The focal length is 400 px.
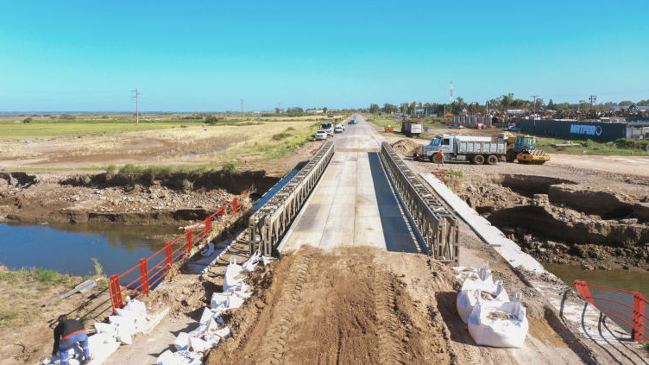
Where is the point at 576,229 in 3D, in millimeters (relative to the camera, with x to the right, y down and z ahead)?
(10709, 1985, 17122)

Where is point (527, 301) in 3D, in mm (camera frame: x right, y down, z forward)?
(3902, 2287, 7737)

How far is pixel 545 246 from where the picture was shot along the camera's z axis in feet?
56.9

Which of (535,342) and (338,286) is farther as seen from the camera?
(338,286)

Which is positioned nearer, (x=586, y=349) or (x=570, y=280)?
(x=586, y=349)

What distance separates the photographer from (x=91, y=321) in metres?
8.98

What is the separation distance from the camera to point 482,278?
27.1ft

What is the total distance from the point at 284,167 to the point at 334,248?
62.1ft

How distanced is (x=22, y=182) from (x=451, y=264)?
1221 inches

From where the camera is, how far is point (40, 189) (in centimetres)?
2731

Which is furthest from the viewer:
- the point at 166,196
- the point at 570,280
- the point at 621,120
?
the point at 621,120

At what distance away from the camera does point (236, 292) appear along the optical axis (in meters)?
7.93

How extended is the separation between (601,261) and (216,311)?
609 inches

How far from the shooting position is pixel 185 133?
76996 millimetres

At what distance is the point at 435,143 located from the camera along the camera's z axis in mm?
30554

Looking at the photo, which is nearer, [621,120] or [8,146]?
[8,146]

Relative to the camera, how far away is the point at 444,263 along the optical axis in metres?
9.48

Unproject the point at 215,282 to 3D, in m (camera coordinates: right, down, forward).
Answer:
(-2.43, 2.23, 9.03)

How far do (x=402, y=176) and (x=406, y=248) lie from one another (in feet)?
22.4

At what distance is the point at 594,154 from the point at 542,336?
36.1m

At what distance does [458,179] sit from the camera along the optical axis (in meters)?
24.4

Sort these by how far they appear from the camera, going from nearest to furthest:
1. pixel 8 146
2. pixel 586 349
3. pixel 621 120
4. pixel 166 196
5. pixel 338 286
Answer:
pixel 586 349 < pixel 338 286 < pixel 166 196 < pixel 8 146 < pixel 621 120

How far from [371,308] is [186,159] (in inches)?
1255
